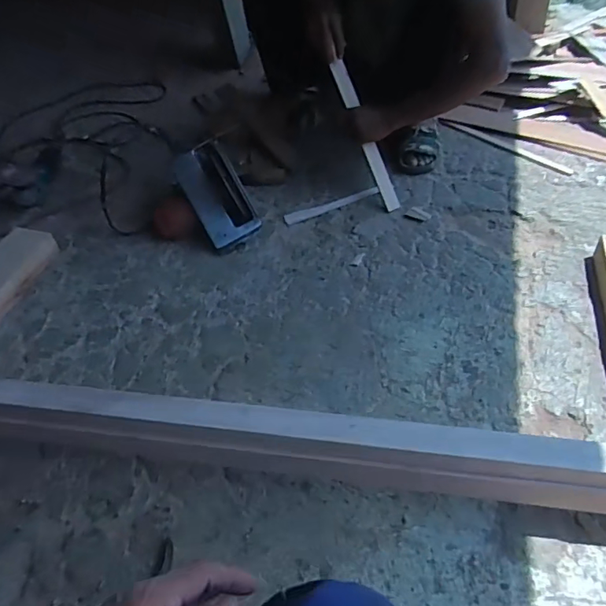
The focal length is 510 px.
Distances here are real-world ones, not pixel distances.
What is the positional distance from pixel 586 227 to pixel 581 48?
867 millimetres

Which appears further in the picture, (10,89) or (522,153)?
(10,89)

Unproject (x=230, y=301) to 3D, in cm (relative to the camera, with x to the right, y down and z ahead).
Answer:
(-15.9, -0.4, 110.9)

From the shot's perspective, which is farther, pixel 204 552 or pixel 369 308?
pixel 369 308

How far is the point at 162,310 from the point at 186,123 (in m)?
0.926

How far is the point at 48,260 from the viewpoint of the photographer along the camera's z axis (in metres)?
1.189

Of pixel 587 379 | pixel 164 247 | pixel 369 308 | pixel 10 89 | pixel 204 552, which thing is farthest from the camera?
pixel 10 89

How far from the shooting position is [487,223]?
1.261 metres

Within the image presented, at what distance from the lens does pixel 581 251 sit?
1117 millimetres

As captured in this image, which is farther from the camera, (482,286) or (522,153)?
(522,153)

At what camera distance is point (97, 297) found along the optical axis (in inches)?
44.36

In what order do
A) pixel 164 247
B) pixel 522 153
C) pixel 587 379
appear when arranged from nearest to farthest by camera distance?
1. pixel 587 379
2. pixel 164 247
3. pixel 522 153

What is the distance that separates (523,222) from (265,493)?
0.888 m

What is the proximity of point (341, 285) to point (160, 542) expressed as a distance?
2.011 feet

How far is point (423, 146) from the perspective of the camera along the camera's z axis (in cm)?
138.2

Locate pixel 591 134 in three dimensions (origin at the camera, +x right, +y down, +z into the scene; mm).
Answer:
(788, -459, 1385)

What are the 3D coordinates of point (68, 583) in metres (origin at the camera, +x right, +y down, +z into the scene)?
(-0.348, 0.417, 0.753)

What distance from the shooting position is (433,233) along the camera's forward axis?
4.031ft

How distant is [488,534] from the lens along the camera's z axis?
2.482ft

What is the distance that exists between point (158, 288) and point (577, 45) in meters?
1.579

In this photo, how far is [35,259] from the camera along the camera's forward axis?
3.852 ft

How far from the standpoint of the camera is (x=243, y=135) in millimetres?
1448

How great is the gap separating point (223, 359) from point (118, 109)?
110.9 centimetres
